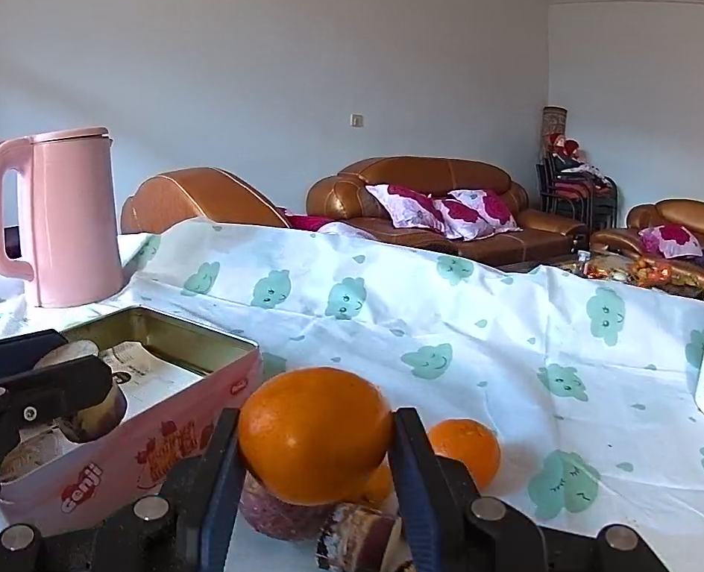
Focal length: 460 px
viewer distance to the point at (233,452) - 0.1 m
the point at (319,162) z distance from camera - 3.0 m
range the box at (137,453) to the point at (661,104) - 4.7 m
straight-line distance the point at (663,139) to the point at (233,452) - 4.7 m
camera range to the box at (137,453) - 0.2 m
